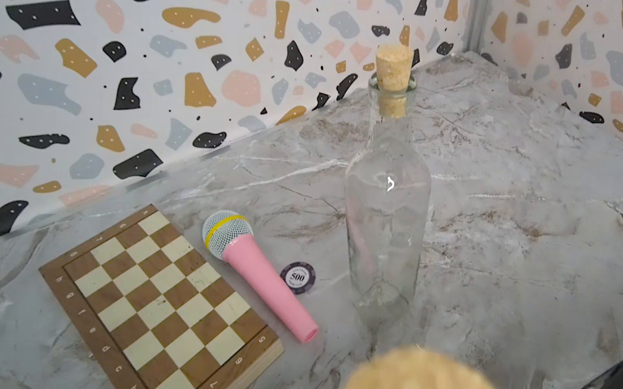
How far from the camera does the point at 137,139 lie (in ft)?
1.908

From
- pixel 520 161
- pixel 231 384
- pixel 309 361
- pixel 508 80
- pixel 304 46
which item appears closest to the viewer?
pixel 231 384

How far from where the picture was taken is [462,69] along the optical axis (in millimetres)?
709

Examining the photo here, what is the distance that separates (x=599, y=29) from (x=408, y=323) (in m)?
0.564

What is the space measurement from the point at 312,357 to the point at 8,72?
1.372ft

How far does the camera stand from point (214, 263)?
47.7 centimetres

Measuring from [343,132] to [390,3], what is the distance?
232 mm

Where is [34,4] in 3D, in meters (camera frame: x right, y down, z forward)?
(-0.264, -0.177, 0.458)

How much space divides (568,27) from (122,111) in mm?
708

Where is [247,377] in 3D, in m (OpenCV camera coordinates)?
(-0.054, 0.158, 0.366)

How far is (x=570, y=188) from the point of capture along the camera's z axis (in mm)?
482

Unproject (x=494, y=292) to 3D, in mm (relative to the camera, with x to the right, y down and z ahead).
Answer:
(210, 105, 398)

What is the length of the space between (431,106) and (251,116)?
0.300 m

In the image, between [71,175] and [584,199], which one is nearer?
[584,199]

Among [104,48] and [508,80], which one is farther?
[508,80]

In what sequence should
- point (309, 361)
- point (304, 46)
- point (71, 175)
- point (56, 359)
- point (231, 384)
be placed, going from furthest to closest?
1. point (304, 46)
2. point (71, 175)
3. point (56, 359)
4. point (309, 361)
5. point (231, 384)

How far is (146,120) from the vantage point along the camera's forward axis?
0.574 m

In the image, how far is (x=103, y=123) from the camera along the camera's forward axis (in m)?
0.551

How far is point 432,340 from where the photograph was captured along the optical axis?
0.375 m

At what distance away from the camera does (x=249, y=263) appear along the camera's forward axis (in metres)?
0.430

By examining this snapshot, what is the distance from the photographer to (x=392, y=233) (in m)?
0.290

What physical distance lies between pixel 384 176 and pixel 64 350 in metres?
0.366
